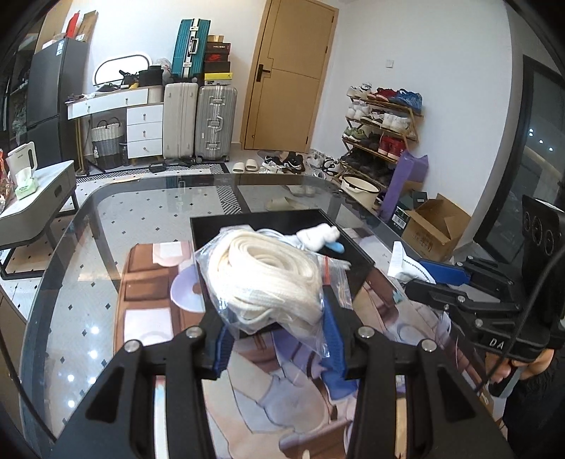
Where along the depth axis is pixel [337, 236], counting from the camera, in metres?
0.252
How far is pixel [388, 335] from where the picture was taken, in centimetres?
22.6
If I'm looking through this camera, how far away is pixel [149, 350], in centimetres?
6.5
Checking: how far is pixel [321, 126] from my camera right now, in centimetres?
246.5
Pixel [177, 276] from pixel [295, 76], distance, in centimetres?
266.0
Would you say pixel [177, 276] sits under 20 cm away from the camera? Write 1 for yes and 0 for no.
0
